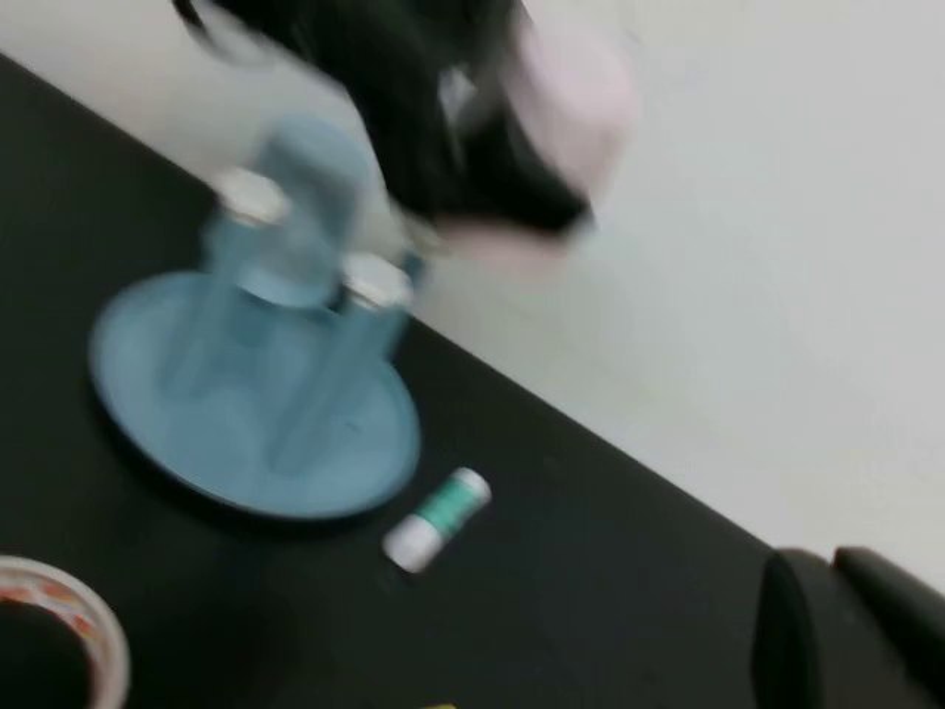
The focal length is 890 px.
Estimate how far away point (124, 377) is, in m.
0.452
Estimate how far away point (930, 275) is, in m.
0.514
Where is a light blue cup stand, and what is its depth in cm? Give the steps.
Location: (270, 402)
Endpoints: (136, 285), (418, 431)
Apparent size = √((418 - 136)² + (431 - 285)²) = 318 px
Actual size ≈ 17.7 cm
Depth = focal length × actual size / apparent size = 890 × 17.7 / 318 = 49.5 cm
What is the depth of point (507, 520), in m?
0.530
